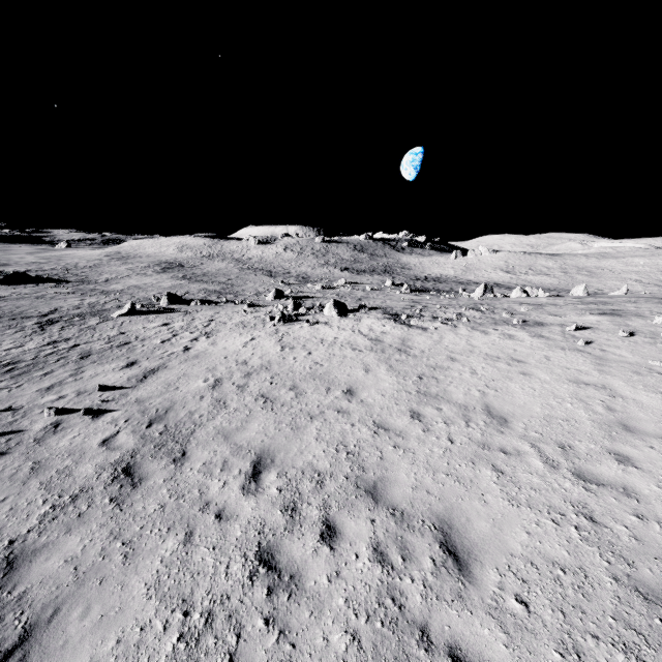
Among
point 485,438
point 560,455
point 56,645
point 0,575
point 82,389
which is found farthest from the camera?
point 82,389

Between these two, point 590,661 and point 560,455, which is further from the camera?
point 560,455

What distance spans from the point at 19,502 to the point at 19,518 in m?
0.57

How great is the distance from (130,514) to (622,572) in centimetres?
779

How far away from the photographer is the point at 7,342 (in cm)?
1927

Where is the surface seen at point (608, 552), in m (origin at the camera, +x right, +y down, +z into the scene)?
(4.00, 3.20, 4.77)

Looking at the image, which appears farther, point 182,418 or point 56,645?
point 182,418

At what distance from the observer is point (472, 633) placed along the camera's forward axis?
3975 mm

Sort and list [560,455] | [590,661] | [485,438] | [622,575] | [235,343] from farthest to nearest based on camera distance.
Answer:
[235,343]
[485,438]
[560,455]
[622,575]
[590,661]

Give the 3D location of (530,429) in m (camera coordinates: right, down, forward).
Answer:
(4.61, 2.29, 7.67)

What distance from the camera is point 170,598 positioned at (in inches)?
181

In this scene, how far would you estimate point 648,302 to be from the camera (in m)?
15.8

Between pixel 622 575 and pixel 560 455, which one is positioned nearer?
pixel 622 575

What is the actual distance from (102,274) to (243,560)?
219ft

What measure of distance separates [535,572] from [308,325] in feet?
52.9

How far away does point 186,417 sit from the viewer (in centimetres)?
950

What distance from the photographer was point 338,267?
78.7 meters

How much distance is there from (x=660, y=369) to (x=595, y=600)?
8.25 metres

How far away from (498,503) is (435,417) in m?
2.88

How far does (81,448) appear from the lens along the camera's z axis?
8180 mm

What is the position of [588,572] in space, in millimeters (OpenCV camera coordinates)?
(3519, 3306, 4531)

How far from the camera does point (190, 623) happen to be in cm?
427

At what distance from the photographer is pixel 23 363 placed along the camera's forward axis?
15.4 meters
